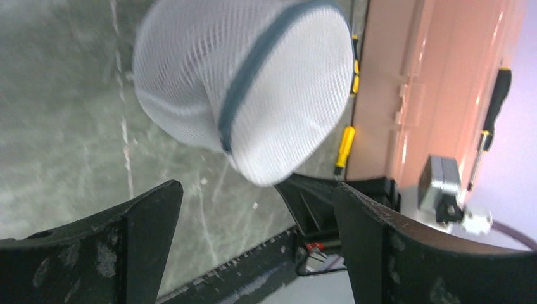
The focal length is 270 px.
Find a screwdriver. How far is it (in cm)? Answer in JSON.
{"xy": [502, 85], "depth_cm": 41.1}
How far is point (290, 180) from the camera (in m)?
0.29
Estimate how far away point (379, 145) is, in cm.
50.9
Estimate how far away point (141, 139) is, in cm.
26.5
